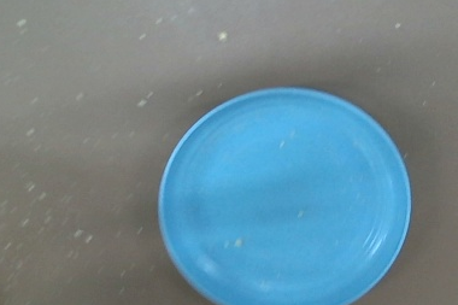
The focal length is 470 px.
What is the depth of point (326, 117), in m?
0.35
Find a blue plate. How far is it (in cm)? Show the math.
Pixel: (286, 192)
Edge pixels: (159, 204), (410, 204)
Apparent size = 410 - 159 = 251 px
True size ≈ 20.0 cm
Distance = focal length * true size / apparent size = 470 * 20.0 / 251 = 37.5 cm
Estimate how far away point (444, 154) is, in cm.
38.2
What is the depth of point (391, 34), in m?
0.35
